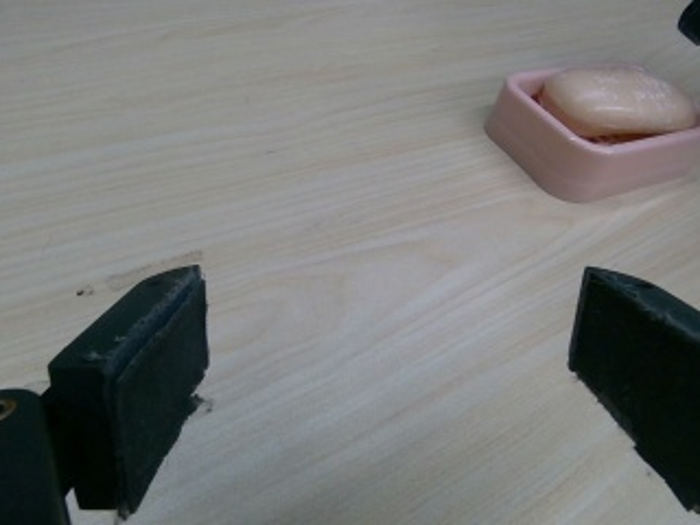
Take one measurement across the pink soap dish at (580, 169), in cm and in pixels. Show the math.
Actual size ≈ 12.8 cm
Edges: (490, 114), (689, 168)
Size in pixels = √((689 - 490)² + (168 - 114)²) = 206 px
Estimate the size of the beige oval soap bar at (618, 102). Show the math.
Actual size ≈ 8.8 cm
Edges: (541, 102), (690, 102)
Size in pixels = 690 - 541 = 149 px
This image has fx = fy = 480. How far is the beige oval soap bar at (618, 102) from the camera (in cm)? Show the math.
Depth = focal length · actual size / size in pixels = 480 · 8.8 / 149 = 28.3 cm
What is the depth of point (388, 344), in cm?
19.1
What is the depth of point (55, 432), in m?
0.065
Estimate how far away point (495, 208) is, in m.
0.254
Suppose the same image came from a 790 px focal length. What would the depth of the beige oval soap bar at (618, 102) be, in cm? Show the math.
Depth = focal length · actual size / size in pixels = 790 · 8.8 / 149 = 46.7 cm
